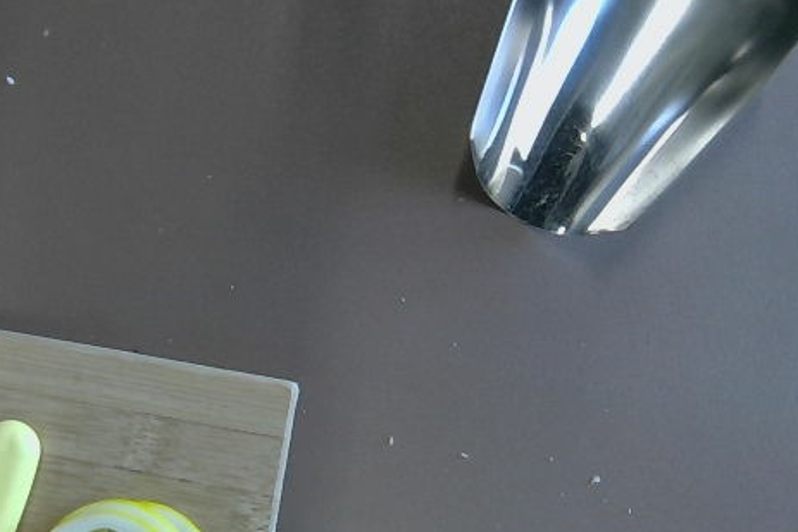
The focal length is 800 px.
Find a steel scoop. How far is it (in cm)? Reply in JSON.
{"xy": [642, 31], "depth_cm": 28.0}
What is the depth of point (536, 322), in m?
0.309
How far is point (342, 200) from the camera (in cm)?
30.9
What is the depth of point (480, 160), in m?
0.291
